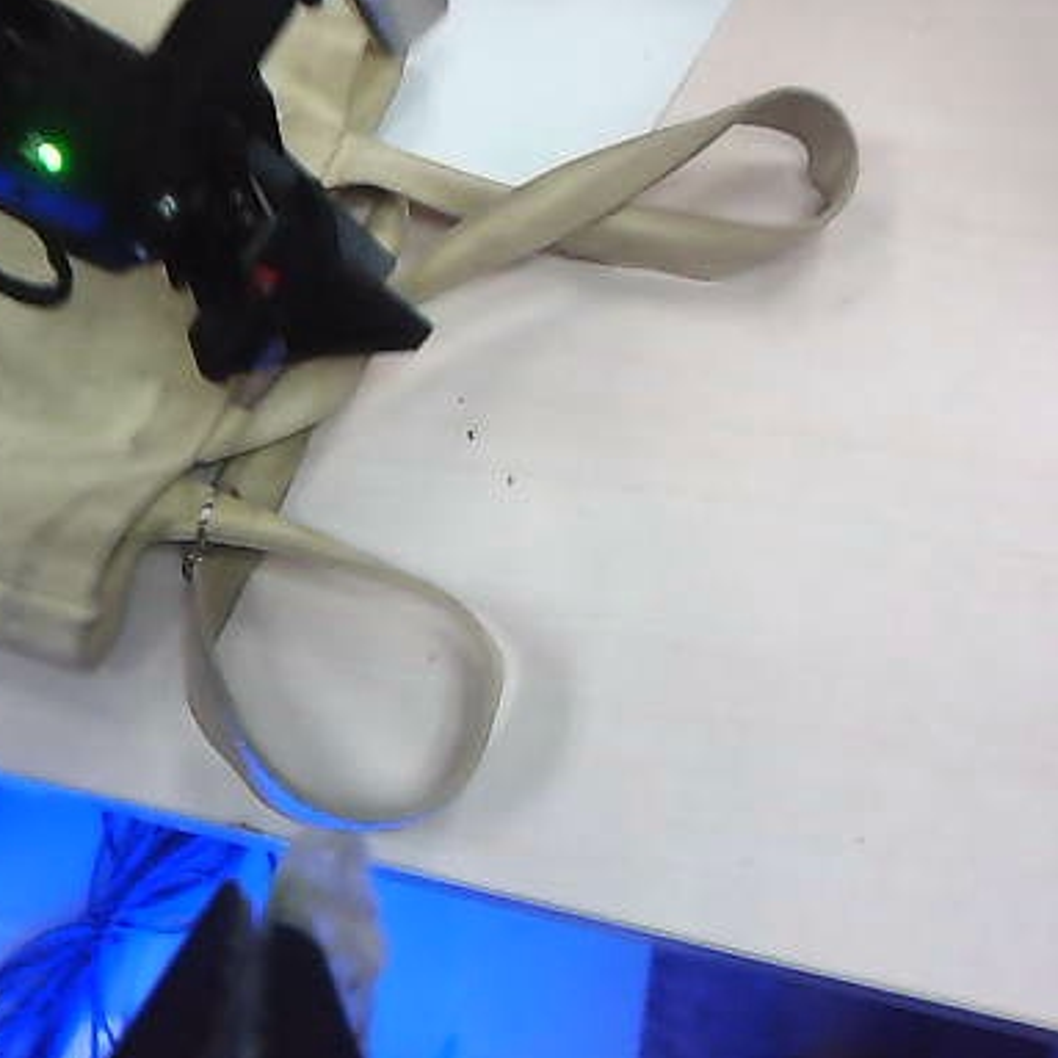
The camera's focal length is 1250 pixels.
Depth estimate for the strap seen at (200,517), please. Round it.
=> The camera is 43 centimeters from the strap seen at (200,517).
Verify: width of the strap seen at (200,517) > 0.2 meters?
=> nope
